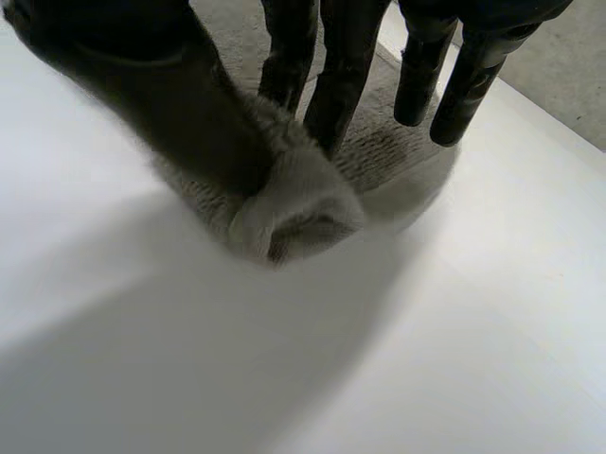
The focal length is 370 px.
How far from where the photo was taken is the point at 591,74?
1.739 ft

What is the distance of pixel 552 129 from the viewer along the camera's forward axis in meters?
0.496

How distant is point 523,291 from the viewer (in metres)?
0.289

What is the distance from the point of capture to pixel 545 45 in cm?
55.0

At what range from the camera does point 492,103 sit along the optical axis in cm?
48.5

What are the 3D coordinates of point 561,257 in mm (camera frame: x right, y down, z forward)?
(232, 30, 327)

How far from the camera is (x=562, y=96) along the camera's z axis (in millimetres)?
558

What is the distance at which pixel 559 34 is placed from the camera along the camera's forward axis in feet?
1.761

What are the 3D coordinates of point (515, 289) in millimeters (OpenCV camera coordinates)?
(167, 51, 287)

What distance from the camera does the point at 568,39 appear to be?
0.532 m

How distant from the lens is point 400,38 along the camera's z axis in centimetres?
53.4
